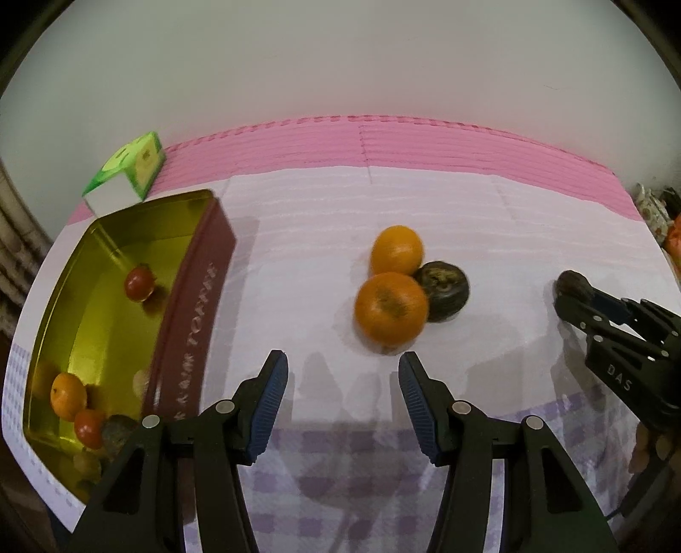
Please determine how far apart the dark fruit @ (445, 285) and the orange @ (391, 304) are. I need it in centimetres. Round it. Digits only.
4

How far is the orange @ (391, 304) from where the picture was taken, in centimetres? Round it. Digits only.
13

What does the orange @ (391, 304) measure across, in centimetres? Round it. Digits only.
4

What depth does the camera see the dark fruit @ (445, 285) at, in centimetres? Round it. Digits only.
15

